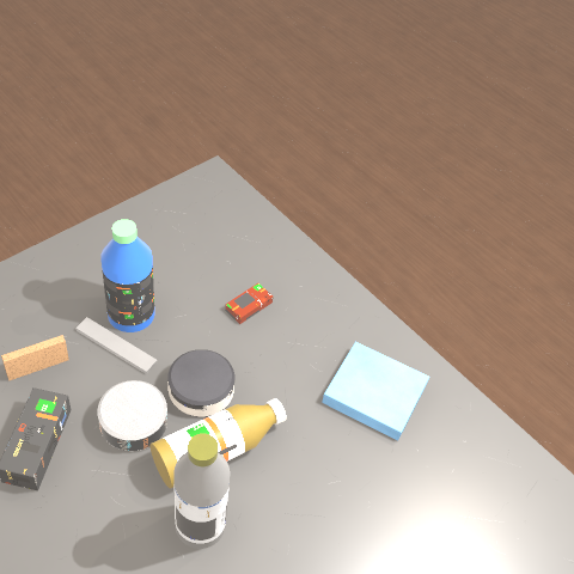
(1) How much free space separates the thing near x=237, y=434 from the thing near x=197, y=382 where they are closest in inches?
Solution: 0.6
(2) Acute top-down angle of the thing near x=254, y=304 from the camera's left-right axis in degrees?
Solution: 43
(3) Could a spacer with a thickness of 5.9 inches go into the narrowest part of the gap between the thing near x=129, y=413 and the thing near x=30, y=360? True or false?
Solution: False
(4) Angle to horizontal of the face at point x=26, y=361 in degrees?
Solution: 90
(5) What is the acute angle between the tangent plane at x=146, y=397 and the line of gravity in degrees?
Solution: 90
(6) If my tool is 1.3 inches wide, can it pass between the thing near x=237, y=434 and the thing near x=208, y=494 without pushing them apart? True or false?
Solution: False
